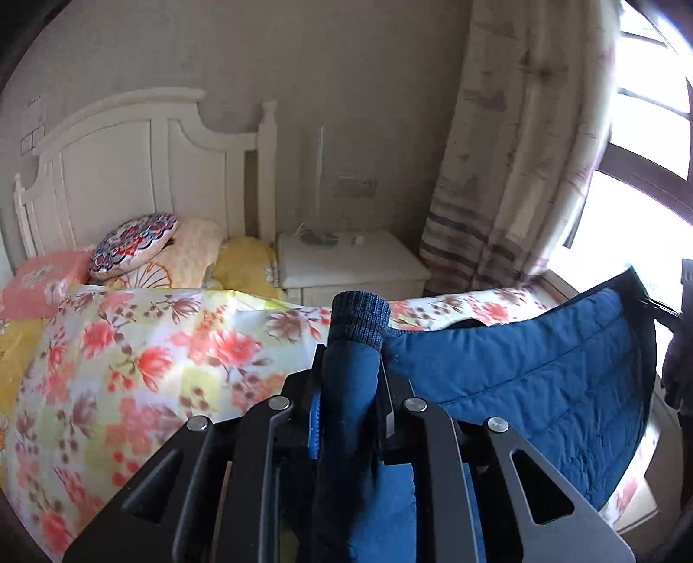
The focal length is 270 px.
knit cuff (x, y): <358, 318>
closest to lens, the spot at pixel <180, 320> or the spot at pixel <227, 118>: the spot at pixel <180, 320>
